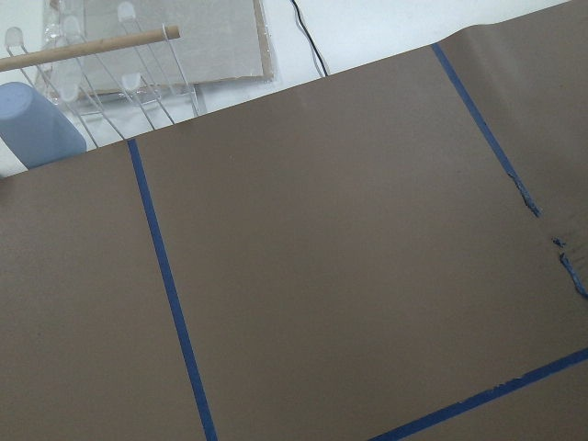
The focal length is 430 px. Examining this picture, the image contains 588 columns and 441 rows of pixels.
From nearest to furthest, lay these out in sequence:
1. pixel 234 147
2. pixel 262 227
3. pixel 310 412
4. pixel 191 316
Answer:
pixel 310 412 < pixel 191 316 < pixel 262 227 < pixel 234 147

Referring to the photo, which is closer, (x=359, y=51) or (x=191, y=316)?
(x=191, y=316)

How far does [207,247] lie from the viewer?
1.534 ft

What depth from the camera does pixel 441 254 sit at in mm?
462

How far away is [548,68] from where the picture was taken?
1.777ft

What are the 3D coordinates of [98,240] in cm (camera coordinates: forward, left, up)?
(47.2, 21.6, -1.9)

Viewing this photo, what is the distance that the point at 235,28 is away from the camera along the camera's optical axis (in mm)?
662

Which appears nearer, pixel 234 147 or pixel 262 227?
pixel 262 227

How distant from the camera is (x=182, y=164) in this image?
501mm

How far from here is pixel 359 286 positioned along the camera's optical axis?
1.483ft

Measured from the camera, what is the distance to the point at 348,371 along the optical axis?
1.391 feet

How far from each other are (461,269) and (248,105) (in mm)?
313

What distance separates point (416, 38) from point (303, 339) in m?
0.502

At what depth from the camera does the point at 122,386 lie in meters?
0.421

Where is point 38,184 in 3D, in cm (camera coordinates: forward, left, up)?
(49.5, 29.7, 4.5)

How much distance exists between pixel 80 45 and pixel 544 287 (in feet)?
1.835

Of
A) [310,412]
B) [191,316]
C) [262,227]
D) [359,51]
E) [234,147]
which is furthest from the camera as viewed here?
[359,51]

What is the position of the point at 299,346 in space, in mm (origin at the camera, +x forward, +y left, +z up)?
(432, -5, -125)

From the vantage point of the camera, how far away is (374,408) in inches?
16.24

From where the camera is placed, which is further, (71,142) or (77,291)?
(71,142)

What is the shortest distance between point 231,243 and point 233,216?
31mm

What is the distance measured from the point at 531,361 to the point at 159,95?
1.887 feet

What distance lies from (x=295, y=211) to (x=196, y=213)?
112 mm
